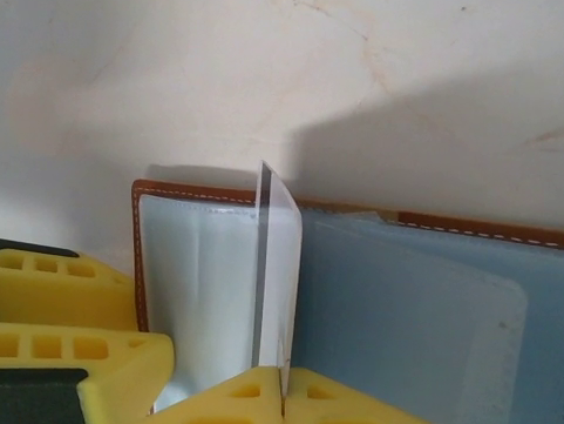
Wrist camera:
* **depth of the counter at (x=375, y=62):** 10.8 cm
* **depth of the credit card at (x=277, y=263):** 12.0 cm
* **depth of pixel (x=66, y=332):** 13.2 cm
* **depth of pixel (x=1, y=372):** 11.1 cm
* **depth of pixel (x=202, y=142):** 15.0 cm
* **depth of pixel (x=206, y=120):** 14.8 cm
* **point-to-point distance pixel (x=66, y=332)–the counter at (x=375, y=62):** 11.3 cm
